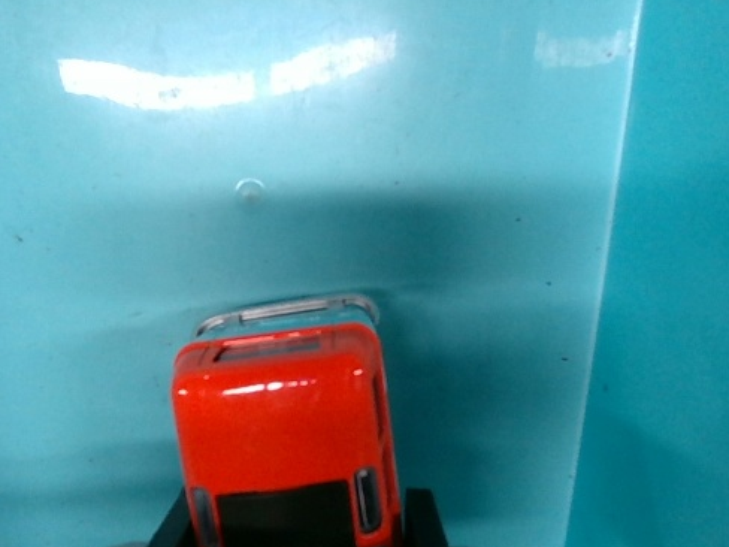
i need the depth for the spot at (678, 425)
Tell me briefly.
=> 14.5 cm, roughly.
Roughly how far is the box wall located at (707, 247) from the spot at (38, 413) in the actual scene? Tell me briefly.
=> 19.4 cm or so.
Compute the depth of the bus located at (280, 413) in camera coordinates. Tell me briefly.
=> Roughly 11.6 cm from the viewpoint.
